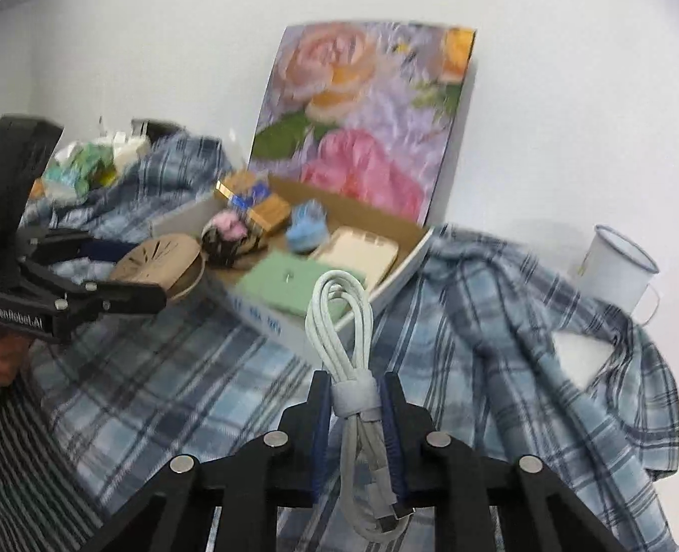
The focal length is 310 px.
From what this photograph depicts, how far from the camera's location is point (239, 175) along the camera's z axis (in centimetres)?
34.9

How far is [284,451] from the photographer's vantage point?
69 mm

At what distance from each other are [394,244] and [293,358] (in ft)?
0.575

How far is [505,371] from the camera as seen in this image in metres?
0.190

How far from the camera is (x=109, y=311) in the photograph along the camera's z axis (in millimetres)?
130

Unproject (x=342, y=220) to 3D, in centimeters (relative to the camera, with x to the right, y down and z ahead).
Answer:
(0.3, -6.6, 36.0)

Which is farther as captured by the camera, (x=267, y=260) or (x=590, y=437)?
(x=267, y=260)

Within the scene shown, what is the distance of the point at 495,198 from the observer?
411mm

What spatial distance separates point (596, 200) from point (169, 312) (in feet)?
1.815

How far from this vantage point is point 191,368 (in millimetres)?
197

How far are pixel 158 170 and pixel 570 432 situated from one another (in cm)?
61.0

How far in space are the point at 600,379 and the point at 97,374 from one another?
434mm

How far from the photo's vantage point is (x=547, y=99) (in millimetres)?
304

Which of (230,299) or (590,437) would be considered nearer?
(590,437)

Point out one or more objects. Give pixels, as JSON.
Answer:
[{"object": "white mug", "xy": [618, 272]}, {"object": "coiled white cable", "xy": [342, 327]}]

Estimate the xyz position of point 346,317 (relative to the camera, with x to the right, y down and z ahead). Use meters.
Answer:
(0.004, 0.027, 0.197)

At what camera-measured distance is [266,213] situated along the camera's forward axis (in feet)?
1.105

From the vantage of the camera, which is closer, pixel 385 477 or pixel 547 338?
pixel 385 477
